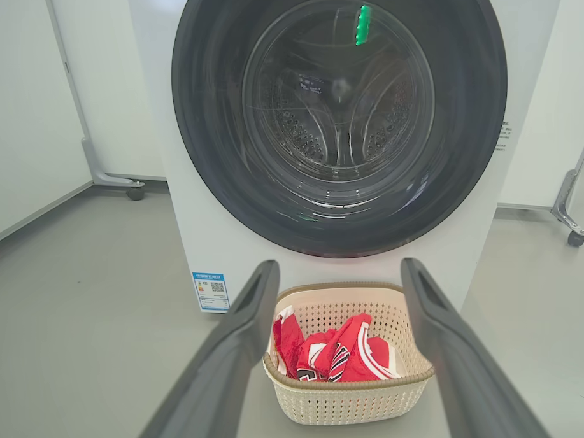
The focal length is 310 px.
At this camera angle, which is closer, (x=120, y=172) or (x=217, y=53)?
(x=217, y=53)

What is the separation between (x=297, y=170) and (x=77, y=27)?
965mm

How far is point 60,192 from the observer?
3.722ft

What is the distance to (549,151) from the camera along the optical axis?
3.298 ft

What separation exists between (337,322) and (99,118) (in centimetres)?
108.9

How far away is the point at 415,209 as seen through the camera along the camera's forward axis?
504mm

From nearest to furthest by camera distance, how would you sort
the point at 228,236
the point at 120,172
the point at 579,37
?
the point at 228,236
the point at 579,37
the point at 120,172

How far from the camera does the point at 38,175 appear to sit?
3.447 feet

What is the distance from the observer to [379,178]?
54.4 centimetres

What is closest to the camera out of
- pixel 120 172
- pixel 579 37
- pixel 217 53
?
pixel 217 53

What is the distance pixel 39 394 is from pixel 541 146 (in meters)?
1.490

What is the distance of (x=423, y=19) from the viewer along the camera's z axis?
0.416 meters

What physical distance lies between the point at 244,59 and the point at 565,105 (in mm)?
1096

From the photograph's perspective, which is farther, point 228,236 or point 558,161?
point 558,161

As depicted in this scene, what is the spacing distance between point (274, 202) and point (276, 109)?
16.1 centimetres

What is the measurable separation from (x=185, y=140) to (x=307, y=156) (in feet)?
0.684

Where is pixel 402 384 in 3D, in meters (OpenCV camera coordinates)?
(0.162, 0.244, 0.428)

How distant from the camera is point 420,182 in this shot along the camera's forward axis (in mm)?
494

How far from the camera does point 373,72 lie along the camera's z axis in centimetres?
49.6

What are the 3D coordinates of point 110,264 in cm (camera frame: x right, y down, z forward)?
(-45.7, 11.7, 85.4)

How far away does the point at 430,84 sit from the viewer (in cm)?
46.3

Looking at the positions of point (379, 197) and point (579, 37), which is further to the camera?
point (579, 37)

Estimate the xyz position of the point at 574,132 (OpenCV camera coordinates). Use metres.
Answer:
(0.991, -0.309, 0.965)
